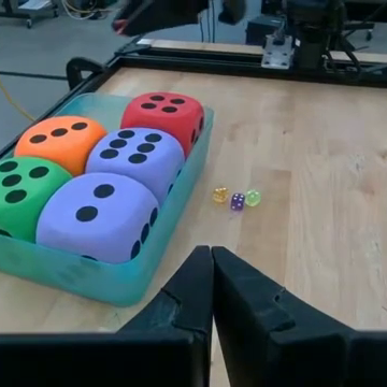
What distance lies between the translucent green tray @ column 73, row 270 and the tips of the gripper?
~0.184 meters
